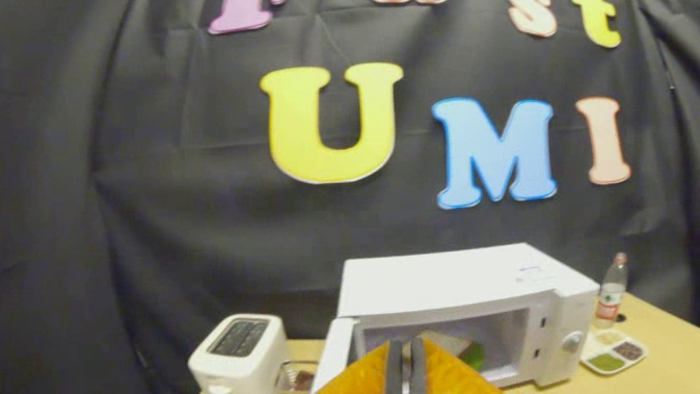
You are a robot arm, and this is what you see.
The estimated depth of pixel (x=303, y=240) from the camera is 78 cm.
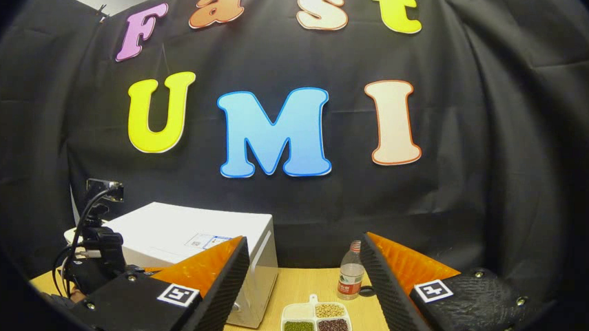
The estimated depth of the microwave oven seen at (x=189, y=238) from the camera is 41 cm.
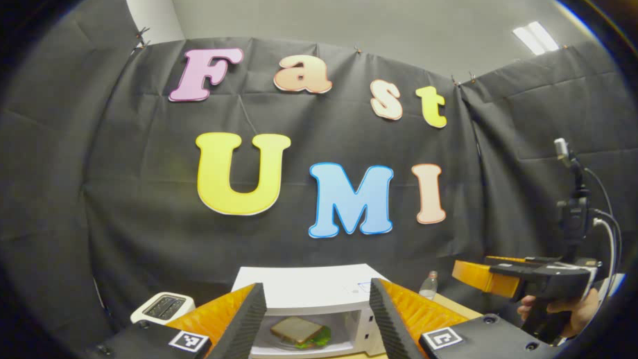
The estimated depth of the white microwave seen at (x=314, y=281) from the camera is 55 cm.
